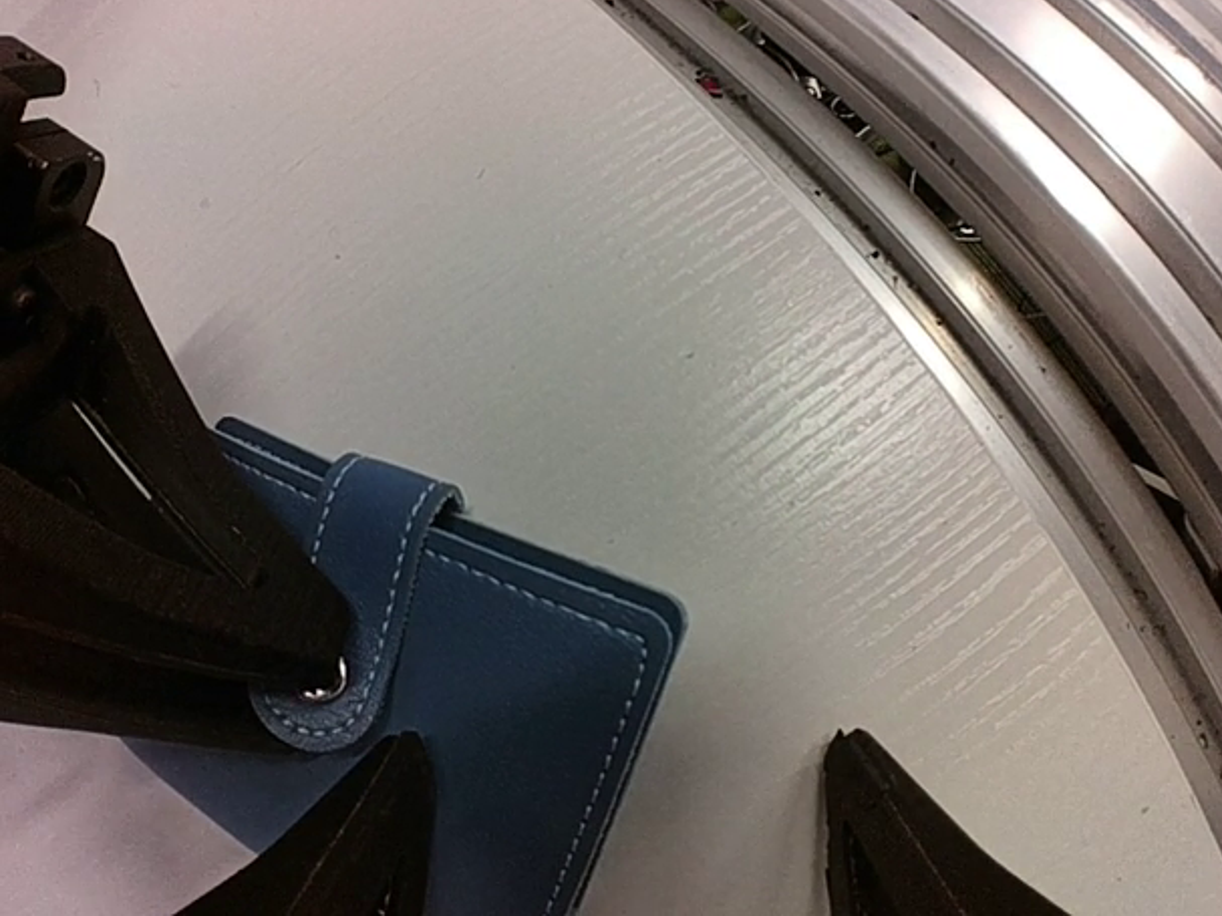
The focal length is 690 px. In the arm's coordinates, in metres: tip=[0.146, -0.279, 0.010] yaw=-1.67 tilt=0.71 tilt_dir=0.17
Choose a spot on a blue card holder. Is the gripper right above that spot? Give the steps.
Blue card holder: pixel (512, 653)
Going straight down, the gripper lands at: (623, 776)
Offset right in the picture: about -0.017 m
Offset up in the picture: about 0.018 m
Picture right, in the arm's axes = (cos(yaw), sin(yaw)) = (cos(-1.67), sin(-1.67)) = (-0.099, -0.995)
Picture up, in the arm's axes = (-sin(yaw), cos(yaw)) = (0.995, -0.099)
Move = offset right * picture right + offset up * picture up = -0.017 * (-0.099, -0.995) + 0.018 * (0.995, -0.099) = (0.020, 0.015) m
New position = tip + move = (0.146, -0.279) + (0.020, 0.015) = (0.166, -0.264) m
Distance to move = sqrt(0.020^2 + 0.015^2) = 0.025 m
Lined up (within 0.02 m)? 0.025 >= 0.02, so no
